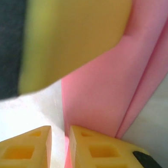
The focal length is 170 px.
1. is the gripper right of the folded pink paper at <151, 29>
No.
